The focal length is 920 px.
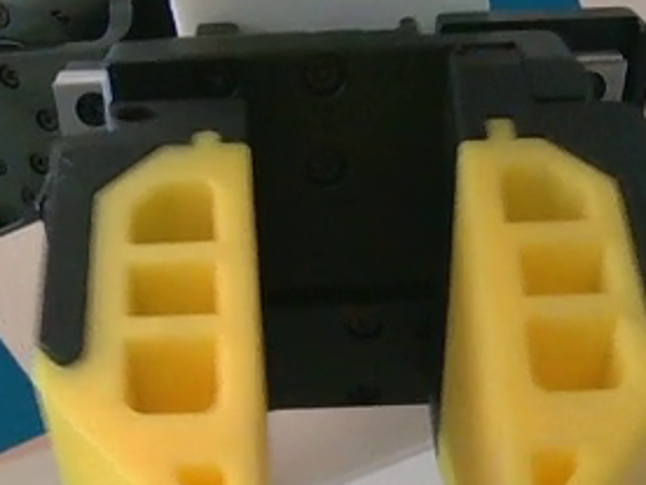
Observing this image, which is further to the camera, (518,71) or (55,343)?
(518,71)

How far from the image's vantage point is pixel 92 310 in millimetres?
108

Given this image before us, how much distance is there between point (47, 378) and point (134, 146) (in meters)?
0.039

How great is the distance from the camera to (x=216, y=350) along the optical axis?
0.347 feet

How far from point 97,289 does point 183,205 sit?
0.062ft

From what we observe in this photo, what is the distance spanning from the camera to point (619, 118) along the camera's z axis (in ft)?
0.431

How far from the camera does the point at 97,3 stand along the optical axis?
25.4 centimetres

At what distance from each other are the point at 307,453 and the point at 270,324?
701 mm

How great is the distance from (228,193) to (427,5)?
5.5 centimetres

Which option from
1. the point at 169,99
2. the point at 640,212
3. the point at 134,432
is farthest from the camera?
the point at 169,99

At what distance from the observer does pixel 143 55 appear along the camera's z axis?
13.9cm

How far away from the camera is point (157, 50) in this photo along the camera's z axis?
5.53 inches

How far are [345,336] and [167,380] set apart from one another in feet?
0.195

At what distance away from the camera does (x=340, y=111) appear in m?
0.144

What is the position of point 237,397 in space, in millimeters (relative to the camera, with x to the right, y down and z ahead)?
(-10, 17, 102)

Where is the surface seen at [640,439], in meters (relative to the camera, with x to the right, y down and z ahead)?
(0.034, 0.021, 0.099)

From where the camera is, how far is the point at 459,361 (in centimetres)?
12.3

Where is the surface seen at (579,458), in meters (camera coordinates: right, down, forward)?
(0.027, 0.023, 0.097)

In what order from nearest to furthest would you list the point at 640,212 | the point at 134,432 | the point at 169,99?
the point at 134,432, the point at 640,212, the point at 169,99

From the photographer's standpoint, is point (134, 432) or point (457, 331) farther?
point (457, 331)

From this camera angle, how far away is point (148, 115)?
138mm

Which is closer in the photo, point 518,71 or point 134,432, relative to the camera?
point 134,432

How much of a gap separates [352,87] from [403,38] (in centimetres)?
1.0
